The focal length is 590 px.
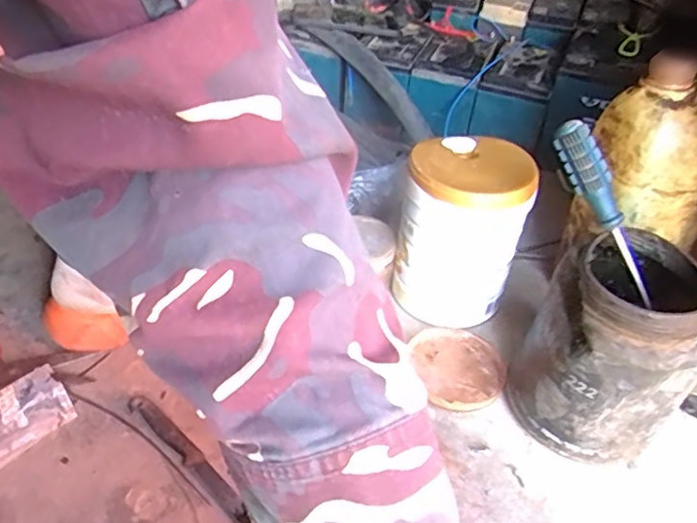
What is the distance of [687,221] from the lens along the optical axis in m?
0.599

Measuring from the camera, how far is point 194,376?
25.2 centimetres

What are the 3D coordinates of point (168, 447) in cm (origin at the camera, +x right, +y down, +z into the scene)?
(-16.2, 16.7, 52.8)

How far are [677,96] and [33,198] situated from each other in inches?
21.01

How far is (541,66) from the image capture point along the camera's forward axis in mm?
890

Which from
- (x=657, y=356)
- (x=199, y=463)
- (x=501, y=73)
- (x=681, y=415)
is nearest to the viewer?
(x=657, y=356)

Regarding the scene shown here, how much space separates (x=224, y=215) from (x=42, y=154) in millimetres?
89

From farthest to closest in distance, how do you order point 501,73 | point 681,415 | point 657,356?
point 501,73, point 681,415, point 657,356

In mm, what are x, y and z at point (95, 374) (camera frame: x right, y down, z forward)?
(-252, 113, 582)

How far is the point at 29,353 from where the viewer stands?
60.4cm

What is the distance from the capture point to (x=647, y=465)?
21.20 inches

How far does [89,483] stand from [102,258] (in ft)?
1.118

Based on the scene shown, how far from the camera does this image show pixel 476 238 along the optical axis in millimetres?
591

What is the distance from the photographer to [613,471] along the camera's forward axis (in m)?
0.534

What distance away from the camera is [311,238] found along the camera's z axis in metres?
0.245

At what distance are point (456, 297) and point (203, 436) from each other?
0.967 feet

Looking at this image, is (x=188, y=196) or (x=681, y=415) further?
(x=681, y=415)

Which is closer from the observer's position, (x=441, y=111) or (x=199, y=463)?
(x=199, y=463)

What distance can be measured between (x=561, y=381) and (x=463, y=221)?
169 mm

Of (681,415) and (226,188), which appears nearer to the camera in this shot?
(226,188)

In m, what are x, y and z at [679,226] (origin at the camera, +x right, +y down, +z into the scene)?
(0.326, -0.035, 0.603)

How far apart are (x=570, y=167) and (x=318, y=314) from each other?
13.20 inches

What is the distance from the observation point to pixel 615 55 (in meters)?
0.823
